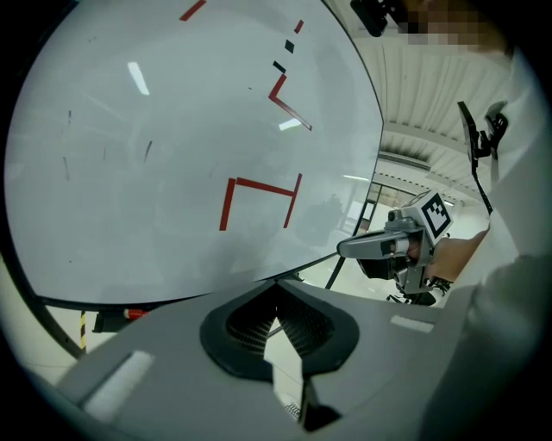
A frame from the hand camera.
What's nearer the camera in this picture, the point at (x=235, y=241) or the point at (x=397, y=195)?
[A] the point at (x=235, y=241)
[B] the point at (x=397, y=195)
A
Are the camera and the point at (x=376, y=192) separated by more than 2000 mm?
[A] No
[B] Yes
B
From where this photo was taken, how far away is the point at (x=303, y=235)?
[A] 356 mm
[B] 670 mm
A
